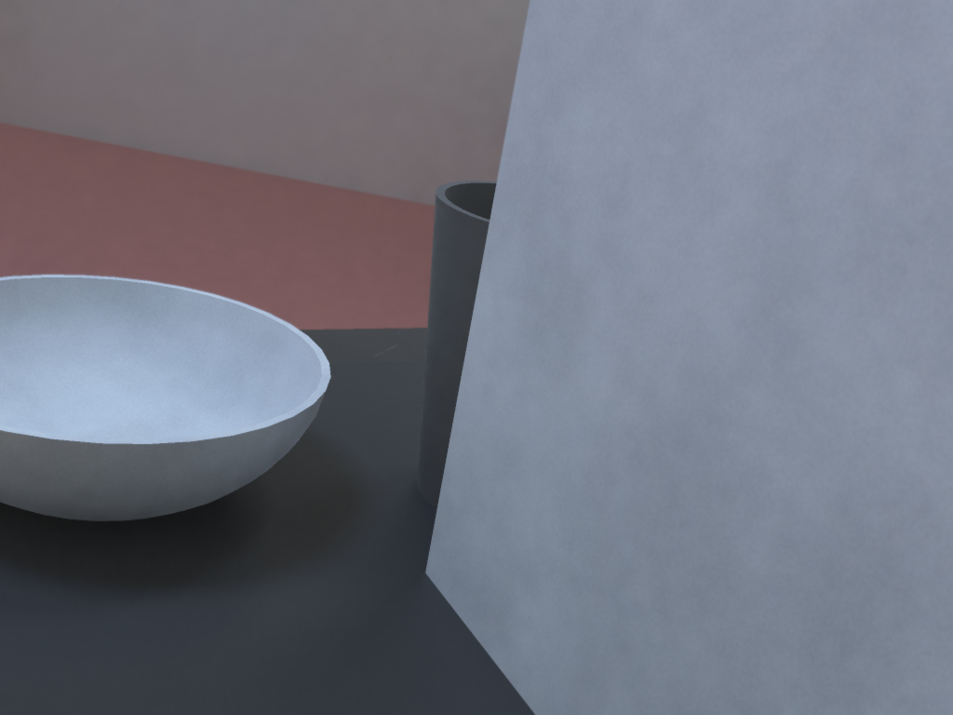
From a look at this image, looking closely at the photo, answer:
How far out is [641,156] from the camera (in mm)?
286

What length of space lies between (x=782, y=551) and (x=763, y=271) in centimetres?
5.7

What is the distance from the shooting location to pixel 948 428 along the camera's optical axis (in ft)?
0.684

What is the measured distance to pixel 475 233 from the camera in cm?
38.9

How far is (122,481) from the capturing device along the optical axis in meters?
0.345

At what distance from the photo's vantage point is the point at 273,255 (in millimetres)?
3008

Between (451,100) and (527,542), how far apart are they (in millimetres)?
3461

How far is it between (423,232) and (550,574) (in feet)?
10.447

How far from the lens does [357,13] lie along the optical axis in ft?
11.919

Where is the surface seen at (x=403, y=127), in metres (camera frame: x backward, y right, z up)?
(-3.732, -0.224, 0.705)

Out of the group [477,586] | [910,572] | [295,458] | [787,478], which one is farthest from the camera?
[295,458]

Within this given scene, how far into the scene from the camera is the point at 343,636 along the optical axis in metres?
0.350

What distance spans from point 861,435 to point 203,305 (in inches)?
11.76

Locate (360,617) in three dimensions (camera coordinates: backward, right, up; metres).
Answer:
(-0.361, -0.034, -0.077)

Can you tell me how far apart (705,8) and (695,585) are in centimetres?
12.6

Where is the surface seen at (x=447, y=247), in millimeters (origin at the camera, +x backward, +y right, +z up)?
(-401, -10, 36)

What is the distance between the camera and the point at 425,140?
374.0 centimetres

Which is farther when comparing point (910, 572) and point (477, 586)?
point (477, 586)

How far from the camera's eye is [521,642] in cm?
33.7

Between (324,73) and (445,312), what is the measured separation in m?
3.428

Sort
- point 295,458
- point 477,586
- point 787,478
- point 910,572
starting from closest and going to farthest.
1. point 910,572
2. point 787,478
3. point 477,586
4. point 295,458

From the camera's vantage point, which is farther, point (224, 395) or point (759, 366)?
point (224, 395)
